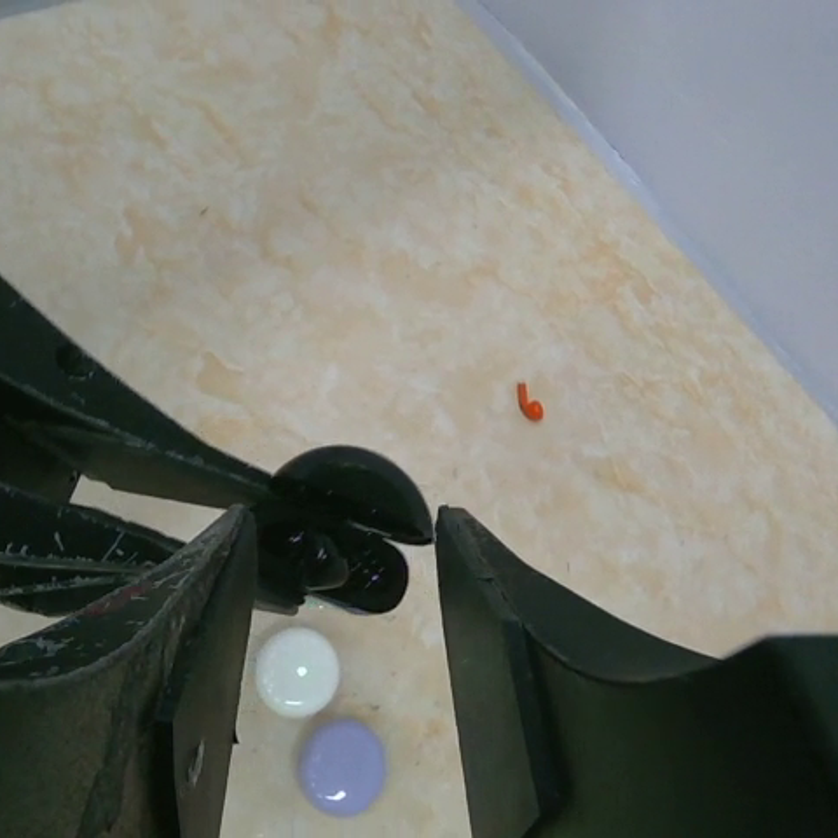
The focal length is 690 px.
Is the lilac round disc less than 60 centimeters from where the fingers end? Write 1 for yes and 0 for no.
1

